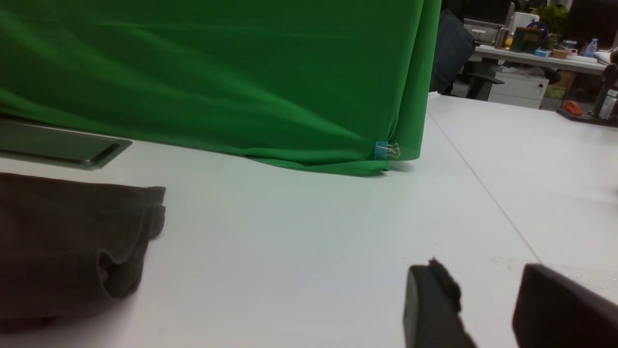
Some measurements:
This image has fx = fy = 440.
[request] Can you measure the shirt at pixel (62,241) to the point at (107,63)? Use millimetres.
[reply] 332
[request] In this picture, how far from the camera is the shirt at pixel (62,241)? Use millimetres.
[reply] 392
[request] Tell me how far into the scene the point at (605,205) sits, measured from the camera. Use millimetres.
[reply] 681
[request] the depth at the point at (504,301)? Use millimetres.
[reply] 425
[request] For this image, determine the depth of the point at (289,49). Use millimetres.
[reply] 615
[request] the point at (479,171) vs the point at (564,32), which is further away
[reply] point at (564,32)
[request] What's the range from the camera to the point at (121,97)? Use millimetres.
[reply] 651
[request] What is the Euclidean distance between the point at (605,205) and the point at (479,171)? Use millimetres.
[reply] 191
